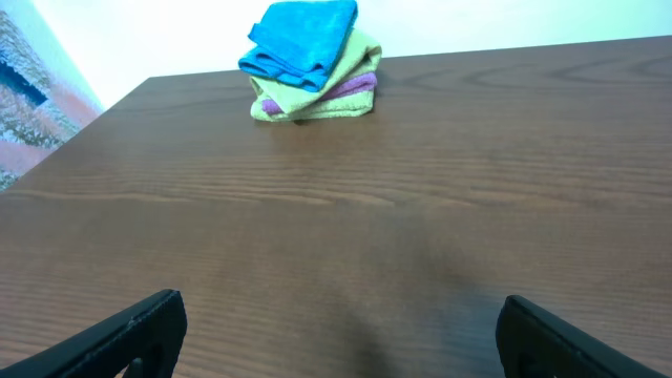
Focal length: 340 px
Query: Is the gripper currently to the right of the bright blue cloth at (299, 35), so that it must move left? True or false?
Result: True.
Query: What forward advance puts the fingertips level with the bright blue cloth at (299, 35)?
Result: 40.1 centimeters.
